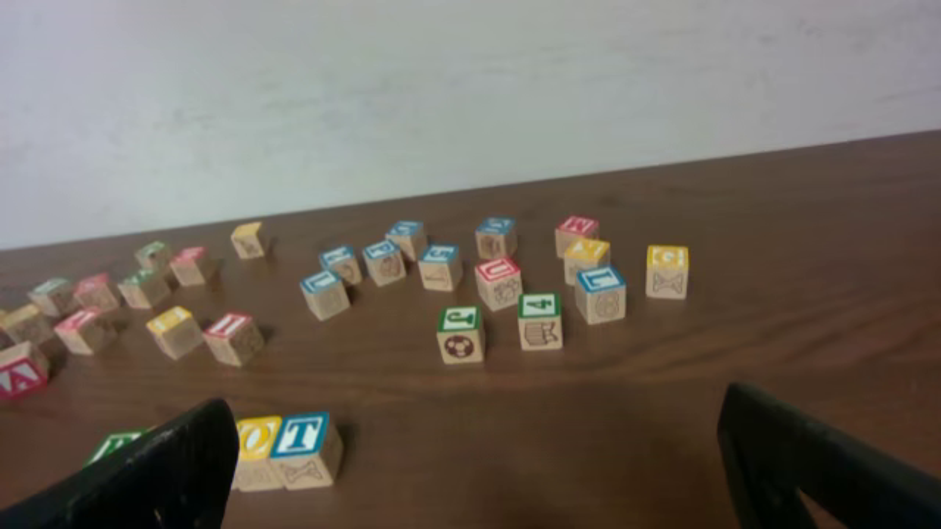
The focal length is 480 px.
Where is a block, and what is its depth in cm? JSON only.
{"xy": [309, 445], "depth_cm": 26.8}
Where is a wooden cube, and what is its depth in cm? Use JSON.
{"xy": [603, 287], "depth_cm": 35.2}
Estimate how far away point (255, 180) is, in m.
0.627
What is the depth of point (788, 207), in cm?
46.3
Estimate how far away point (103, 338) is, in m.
0.442
